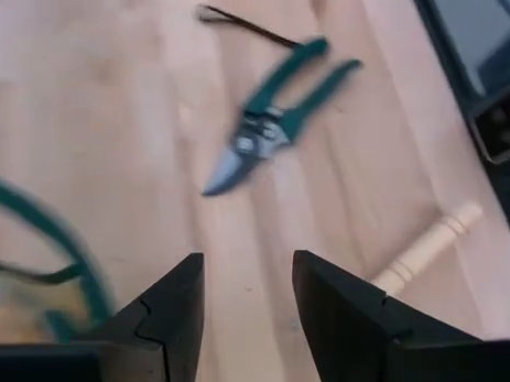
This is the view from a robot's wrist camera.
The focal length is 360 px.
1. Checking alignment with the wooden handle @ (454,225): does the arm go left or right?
Right.
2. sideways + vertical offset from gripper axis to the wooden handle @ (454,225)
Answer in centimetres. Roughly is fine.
15 cm right / 4 cm down.
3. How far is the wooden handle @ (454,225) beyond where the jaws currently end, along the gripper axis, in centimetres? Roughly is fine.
About 12 cm.
